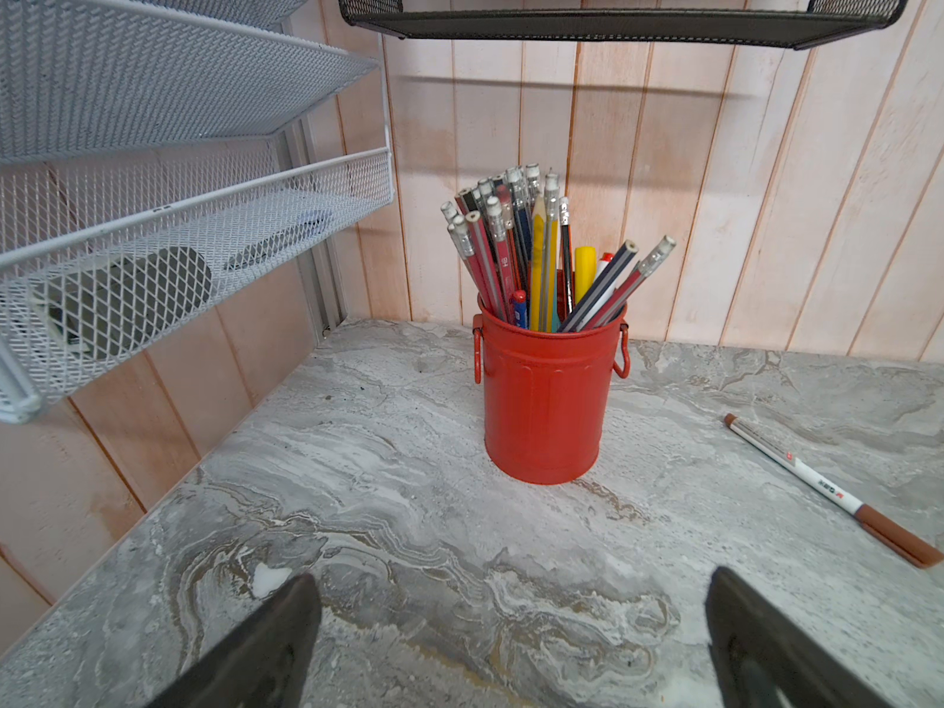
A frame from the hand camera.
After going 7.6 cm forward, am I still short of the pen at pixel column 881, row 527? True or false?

true

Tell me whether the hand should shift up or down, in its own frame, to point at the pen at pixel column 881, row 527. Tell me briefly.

It's down.

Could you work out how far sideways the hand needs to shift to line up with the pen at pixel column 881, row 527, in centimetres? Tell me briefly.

Roughly 23.2 cm to the right.

